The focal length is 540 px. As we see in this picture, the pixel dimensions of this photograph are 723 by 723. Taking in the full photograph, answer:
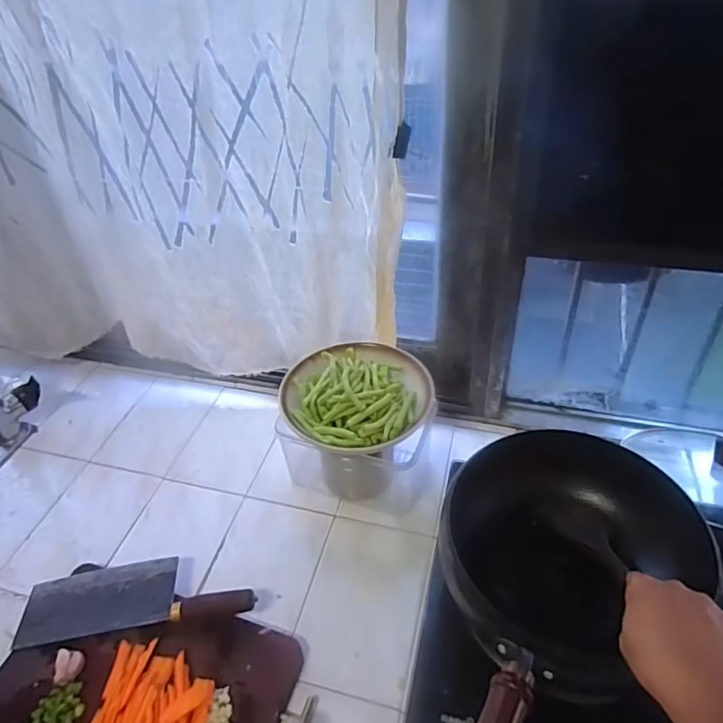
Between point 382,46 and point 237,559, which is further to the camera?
point 237,559

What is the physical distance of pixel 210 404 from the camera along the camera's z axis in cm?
102.9

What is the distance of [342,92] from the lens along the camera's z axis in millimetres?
652

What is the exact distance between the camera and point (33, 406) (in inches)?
37.07

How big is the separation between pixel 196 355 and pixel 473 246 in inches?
20.74

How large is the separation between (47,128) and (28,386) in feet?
1.389

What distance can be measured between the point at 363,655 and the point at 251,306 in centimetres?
53.3

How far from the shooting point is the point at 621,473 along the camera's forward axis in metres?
0.700

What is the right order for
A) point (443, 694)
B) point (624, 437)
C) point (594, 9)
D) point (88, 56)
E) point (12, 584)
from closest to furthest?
point (594, 9) → point (443, 694) → point (88, 56) → point (12, 584) → point (624, 437)

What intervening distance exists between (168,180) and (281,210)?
0.163m

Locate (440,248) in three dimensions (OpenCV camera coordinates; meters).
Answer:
(0.120, -0.174, 0.823)

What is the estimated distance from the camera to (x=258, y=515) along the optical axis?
84.4 centimetres

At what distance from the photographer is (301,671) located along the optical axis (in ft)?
2.195

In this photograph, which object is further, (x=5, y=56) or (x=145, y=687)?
(x=5, y=56)

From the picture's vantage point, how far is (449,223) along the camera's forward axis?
783 mm

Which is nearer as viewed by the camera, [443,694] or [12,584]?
[443,694]

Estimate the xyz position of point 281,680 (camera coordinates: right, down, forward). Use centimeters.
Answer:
(-9.3, 36.7, 64.9)

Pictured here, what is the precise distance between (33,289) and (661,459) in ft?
3.573

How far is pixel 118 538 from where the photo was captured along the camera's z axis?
2.692ft

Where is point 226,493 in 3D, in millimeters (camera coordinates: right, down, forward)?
(-216, 208, 877)

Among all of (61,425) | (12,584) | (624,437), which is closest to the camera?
(12,584)

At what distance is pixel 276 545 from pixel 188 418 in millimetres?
326

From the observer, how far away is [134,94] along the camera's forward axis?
68.5 centimetres
